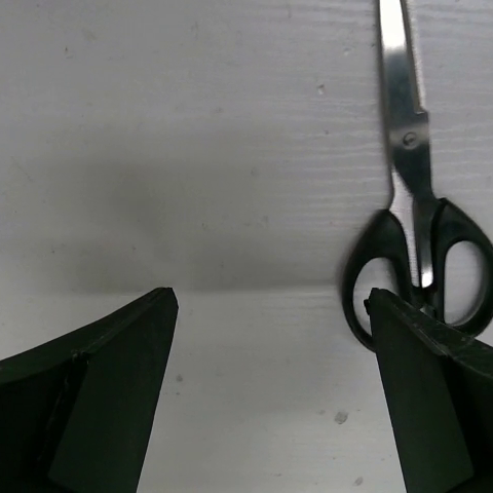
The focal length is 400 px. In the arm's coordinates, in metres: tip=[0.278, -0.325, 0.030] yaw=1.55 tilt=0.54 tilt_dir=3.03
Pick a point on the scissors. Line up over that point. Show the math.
Scissors: pixel (413, 233)
Going straight down, the gripper lands at: (271, 281)
Offset right in the image ~ 0.056 m
Offset up in the image ~ 0.020 m
Image right, in the arm's axes = (cos(yaw), sin(yaw)) = (cos(1.55), sin(1.55)) = (0.021, 1.000)
Image up, in the arm's axes = (-sin(yaw), cos(yaw)) = (-1.000, 0.021)
Move = offset right * image right + offset up * image up = 0.056 * (0.021, 1.000) + 0.020 * (-1.000, 0.021) = (-0.019, 0.056) m
Goal = tip + move = (0.278, -0.325) + (-0.019, 0.056) = (0.259, -0.269) m
Distance to move = sqrt((-0.019)**2 + 0.056**2) = 0.059 m
Lined up to begin with (within 0.02 m)? 0.059 >= 0.02, so no
